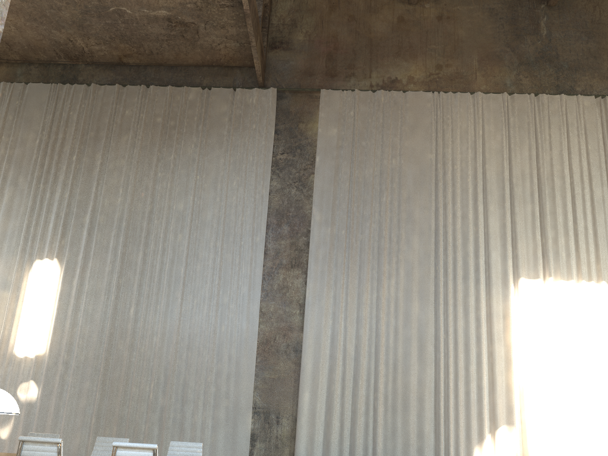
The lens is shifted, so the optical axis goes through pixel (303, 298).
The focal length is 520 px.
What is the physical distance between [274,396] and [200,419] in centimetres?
145

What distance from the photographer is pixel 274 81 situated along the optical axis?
39.2ft

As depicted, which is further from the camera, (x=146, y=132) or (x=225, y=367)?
(x=146, y=132)

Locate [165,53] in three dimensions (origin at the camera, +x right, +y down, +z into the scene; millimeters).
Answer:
(-3121, -5535, 11796)

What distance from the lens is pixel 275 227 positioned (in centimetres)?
1100

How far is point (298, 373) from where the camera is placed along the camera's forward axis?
401 inches

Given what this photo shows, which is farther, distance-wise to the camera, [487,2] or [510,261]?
[487,2]

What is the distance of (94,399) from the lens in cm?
1009

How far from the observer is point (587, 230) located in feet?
34.5

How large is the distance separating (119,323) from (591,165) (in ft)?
33.5

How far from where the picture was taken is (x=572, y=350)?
32.6ft

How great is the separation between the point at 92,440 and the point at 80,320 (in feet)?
7.74

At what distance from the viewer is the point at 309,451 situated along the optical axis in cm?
964

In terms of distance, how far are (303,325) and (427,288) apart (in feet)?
8.45

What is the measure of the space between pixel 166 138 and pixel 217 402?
591cm

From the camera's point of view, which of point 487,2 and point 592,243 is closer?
point 592,243

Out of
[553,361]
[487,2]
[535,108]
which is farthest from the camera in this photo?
[487,2]

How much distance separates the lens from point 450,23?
12.2m

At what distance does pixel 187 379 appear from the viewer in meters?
10.0

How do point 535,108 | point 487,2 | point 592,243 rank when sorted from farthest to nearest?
1. point 487,2
2. point 535,108
3. point 592,243

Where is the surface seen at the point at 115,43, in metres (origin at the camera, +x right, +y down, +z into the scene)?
(-4.18, -5.66, 11.56)

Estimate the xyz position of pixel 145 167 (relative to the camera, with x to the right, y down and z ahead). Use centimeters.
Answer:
(-342, -283, 1129)

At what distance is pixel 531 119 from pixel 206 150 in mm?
7028
